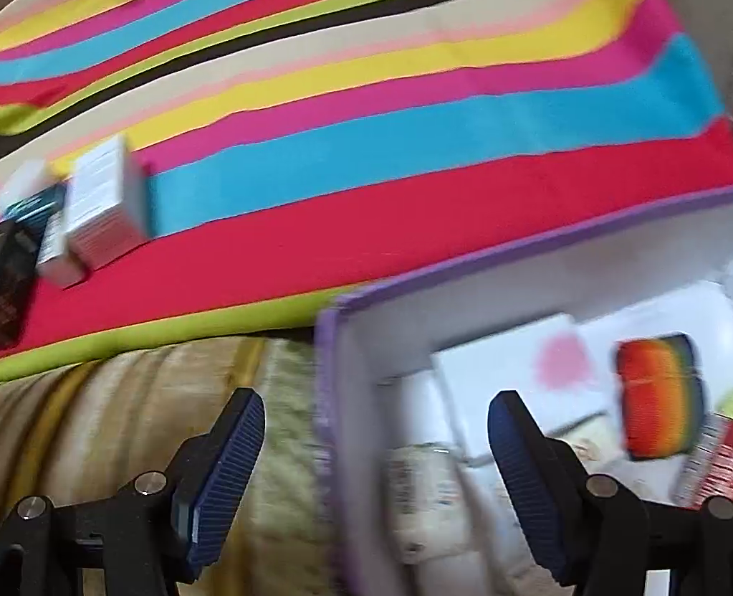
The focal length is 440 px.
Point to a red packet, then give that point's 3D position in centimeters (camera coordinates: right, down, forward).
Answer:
[724, 459], at (19.6, 9.2, 17.1)

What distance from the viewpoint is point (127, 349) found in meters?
0.20

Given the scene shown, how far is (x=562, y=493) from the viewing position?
72 millimetres

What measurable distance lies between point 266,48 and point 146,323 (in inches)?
11.23

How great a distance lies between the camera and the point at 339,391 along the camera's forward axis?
176 millimetres

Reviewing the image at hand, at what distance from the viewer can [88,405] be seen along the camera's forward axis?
0.15 m

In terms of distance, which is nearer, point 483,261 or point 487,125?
point 483,261

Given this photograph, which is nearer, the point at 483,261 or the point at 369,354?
the point at 483,261

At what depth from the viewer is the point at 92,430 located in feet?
0.46

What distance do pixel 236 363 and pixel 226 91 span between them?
0.793 ft

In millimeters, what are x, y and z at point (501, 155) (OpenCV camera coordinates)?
(75, -78, 228)

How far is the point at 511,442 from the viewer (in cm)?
9.5

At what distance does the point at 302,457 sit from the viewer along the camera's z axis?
0.16 meters

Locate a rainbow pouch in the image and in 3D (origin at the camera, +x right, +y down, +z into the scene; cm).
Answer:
(660, 394), at (17.0, 5.8, 21.1)

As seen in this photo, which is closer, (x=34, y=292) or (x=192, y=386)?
(x=192, y=386)

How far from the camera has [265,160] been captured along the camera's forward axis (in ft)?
0.84

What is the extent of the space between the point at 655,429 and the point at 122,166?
35.4 cm

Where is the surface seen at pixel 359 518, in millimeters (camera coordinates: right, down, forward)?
(-3, 87, 159)

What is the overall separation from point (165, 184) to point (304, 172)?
0.10m

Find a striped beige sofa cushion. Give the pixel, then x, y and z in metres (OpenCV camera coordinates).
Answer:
(94, 429), at (-0.104, 0.051, 0.141)
